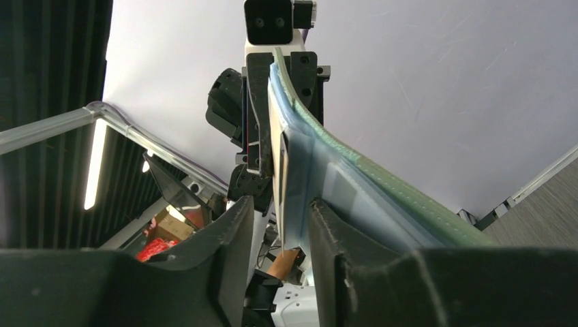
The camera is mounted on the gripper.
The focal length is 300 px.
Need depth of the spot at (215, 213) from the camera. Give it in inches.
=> Somewhere near 28.1 inches.
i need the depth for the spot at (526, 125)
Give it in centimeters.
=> Estimated at 54.7 centimeters.
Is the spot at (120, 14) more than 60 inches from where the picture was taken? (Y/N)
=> N.
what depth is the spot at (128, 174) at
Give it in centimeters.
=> Its depth is about 367.0 centimeters.
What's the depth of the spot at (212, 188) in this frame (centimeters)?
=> Roughly 80.8 centimeters.
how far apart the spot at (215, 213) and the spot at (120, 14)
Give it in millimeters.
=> About 510 millimeters, straight-line.
